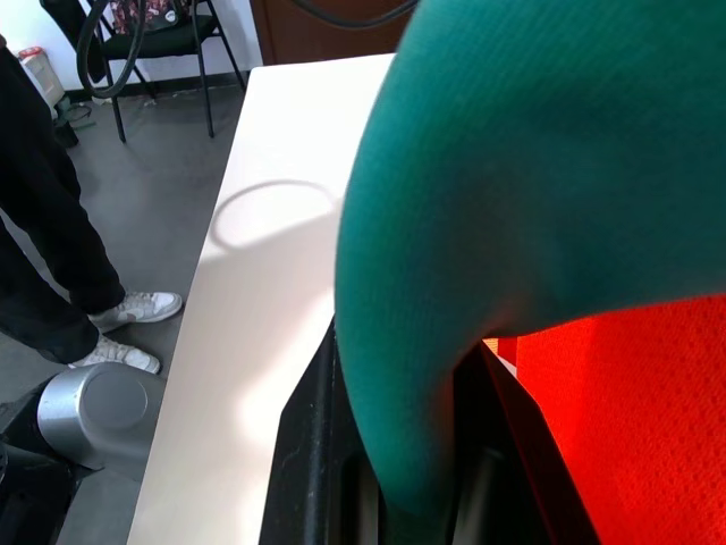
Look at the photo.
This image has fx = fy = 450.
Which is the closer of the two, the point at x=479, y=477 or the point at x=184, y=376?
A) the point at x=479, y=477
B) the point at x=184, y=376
A
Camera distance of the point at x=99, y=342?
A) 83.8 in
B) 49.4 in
B
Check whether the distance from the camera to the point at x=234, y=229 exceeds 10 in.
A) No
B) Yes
B
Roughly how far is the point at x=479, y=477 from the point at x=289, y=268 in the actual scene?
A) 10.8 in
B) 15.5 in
A
